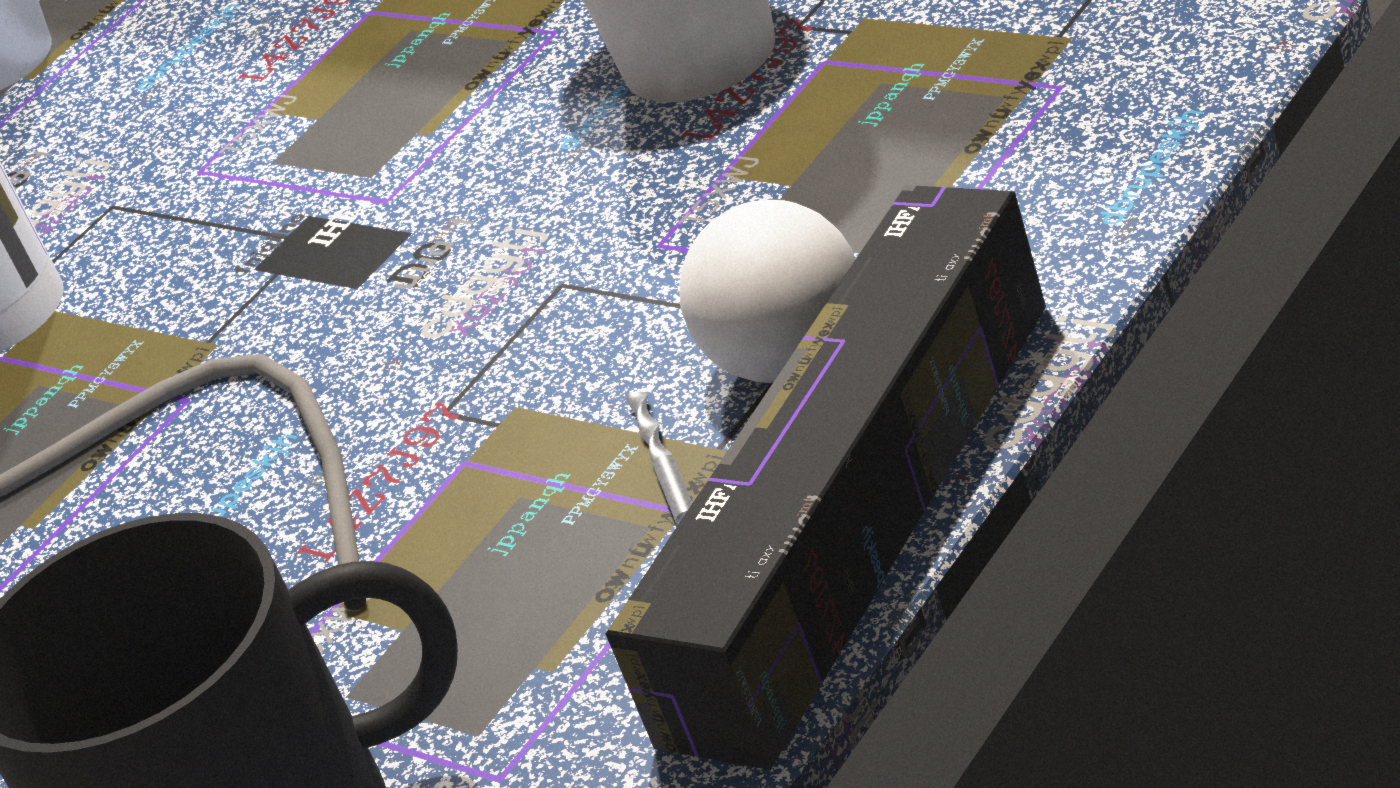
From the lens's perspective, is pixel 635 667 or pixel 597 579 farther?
pixel 597 579

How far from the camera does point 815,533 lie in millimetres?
792

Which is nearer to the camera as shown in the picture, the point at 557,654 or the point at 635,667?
the point at 635,667

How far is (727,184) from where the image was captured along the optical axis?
1.01 metres

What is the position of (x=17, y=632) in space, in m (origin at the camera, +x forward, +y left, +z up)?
(0.798, 0.187, -0.065)

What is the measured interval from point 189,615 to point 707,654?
0.523 feet

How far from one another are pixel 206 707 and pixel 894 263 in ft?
0.83

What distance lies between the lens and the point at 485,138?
42.71 inches

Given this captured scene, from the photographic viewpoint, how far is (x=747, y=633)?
76.6 centimetres

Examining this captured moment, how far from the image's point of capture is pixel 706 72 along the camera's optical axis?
1056 mm

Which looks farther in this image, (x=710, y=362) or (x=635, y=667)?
(x=710, y=362)

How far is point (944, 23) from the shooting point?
3.460 feet

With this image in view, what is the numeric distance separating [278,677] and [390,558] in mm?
146

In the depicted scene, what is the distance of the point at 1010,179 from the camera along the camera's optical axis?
966mm

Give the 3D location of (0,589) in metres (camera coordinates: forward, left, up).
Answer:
(0.950, 0.228, -0.064)

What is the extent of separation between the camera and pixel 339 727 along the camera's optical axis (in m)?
0.79
